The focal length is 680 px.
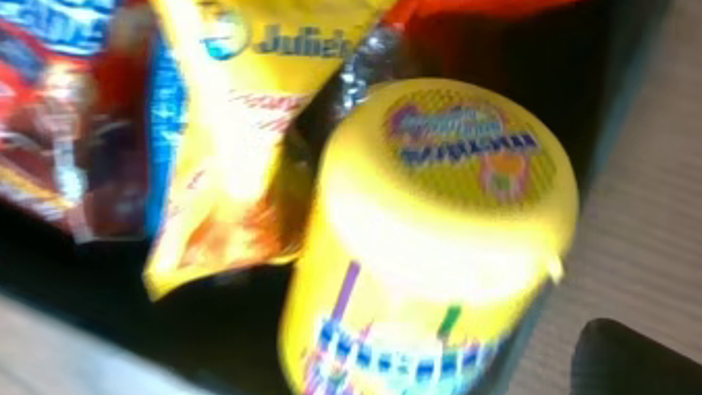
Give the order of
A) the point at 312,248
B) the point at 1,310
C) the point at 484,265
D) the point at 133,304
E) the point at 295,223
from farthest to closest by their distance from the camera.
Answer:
the point at 1,310, the point at 133,304, the point at 295,223, the point at 312,248, the point at 484,265

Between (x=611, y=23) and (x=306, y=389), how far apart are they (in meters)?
0.13

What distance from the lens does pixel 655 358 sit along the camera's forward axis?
89 millimetres

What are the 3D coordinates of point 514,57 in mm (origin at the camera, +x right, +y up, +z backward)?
(46, 40, -200)

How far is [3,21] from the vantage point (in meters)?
0.20

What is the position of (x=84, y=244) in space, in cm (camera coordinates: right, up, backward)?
(-9.2, -1.7, -22.3)

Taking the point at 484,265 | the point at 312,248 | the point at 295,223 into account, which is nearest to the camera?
the point at 484,265

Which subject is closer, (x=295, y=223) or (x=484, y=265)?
(x=484, y=265)

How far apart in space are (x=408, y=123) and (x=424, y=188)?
0.060 feet

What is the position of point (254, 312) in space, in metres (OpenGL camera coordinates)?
(-0.033, -0.038, -0.229)

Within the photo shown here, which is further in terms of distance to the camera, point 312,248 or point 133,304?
point 133,304

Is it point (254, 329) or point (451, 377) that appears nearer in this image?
point (451, 377)

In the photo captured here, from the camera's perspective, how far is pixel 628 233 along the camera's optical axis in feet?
0.81

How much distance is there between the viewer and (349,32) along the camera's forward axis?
164 mm

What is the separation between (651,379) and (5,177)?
0.21 m

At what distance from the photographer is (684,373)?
0.09 meters

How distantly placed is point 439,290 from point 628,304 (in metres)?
0.13

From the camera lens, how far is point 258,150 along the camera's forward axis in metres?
0.17

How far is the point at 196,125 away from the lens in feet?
0.57

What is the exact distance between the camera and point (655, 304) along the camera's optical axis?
0.25 meters

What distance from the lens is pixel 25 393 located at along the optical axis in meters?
0.31

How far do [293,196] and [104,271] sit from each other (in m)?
0.08
